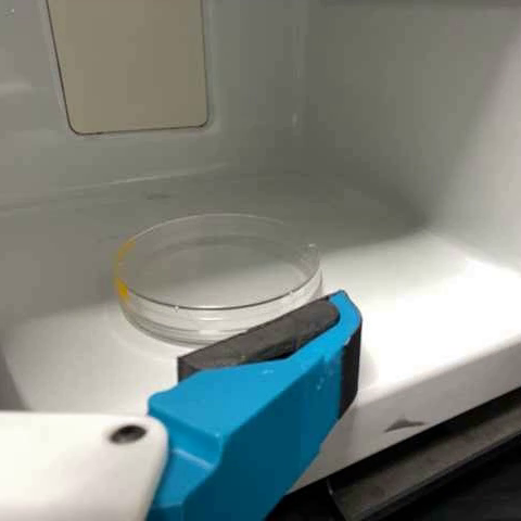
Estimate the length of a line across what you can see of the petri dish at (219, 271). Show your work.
Actual size ≈ 10.1 cm
Edges: (120, 305), (306, 243)
Apparent size = sqrt((306 - 120)^2 + (305 - 243)^2) = 196 px
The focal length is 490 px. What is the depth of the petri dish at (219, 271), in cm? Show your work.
Depth = focal length * actual size / apparent size = 490 * 10.1 / 196 = 25.2 cm
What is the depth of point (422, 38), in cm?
29.2
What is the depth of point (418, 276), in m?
0.268
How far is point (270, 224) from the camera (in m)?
0.289
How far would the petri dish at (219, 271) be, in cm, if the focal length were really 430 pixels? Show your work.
Depth = focal length * actual size / apparent size = 430 * 10.1 / 196 = 22.2 cm
